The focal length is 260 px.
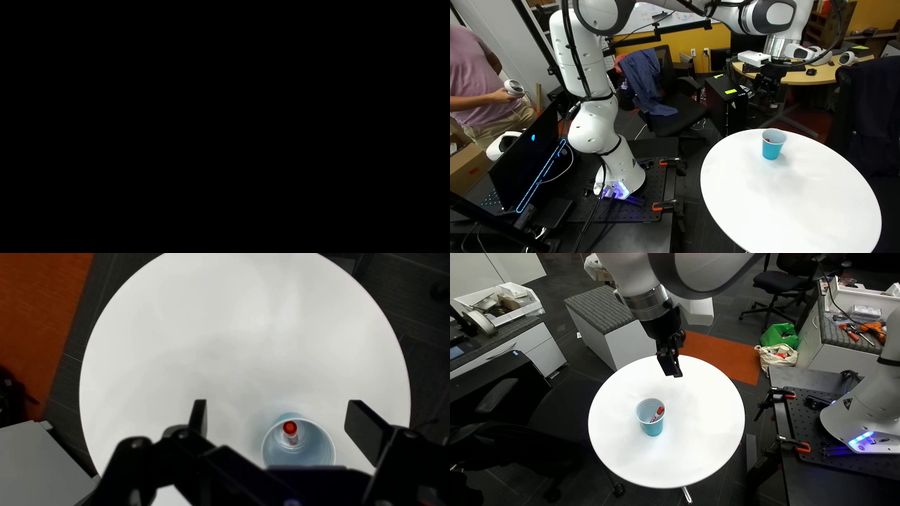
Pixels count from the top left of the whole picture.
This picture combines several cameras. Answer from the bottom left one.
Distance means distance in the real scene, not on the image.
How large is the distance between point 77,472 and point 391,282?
1.614 m

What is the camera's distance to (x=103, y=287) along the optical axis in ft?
4.109

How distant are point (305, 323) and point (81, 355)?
122.0cm

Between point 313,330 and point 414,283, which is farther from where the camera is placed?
point 414,283

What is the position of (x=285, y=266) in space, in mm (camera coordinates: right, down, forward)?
(97, -193, 434)

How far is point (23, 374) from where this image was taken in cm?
135.3

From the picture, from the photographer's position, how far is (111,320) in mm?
485

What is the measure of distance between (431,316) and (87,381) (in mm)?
1251

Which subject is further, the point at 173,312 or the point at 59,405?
the point at 59,405

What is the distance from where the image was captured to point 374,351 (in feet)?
1.402

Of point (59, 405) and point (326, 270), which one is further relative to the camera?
point (59, 405)

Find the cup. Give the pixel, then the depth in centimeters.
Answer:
(311,448), 41.6 centimeters

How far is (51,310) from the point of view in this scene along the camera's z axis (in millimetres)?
1304

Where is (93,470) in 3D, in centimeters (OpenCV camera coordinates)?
(-69.2, 47.0, 133.5)

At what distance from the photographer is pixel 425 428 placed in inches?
42.57

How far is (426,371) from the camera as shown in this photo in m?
1.062

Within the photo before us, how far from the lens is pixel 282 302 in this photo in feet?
1.441

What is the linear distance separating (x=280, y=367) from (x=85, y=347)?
3.837 feet
